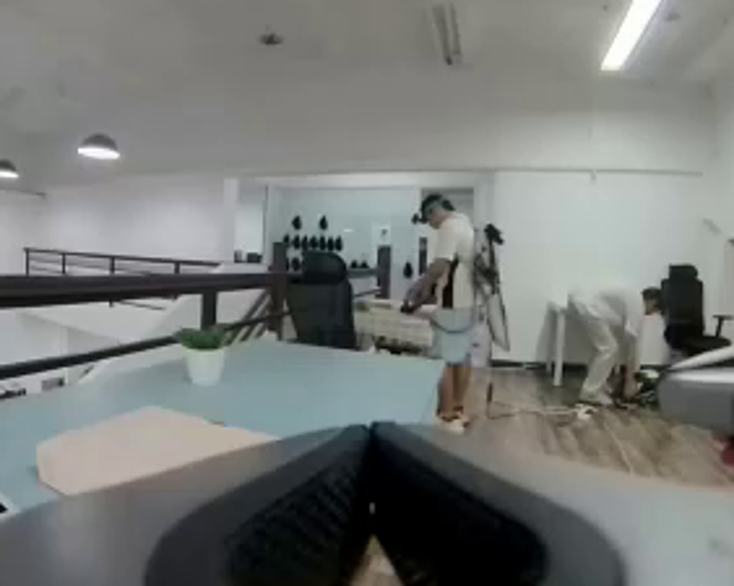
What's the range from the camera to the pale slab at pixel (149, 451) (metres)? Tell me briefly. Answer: 0.53 m.
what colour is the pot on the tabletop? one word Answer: White
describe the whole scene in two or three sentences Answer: An indoor space with white walls, wood-look flooring and dark railings on the left. A person in a cap with gear on their back stands near the middle, and another person in light clothes bends down on the right near a dark chair. In the foreground there's a light blue tabletop with a small potted plant, and the dark gripper jaws are at the bottom.
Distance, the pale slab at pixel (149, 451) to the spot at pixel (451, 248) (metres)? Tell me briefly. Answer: About 2.20 m, straight-line.
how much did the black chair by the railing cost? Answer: Can't tell the chair's price from a photo.
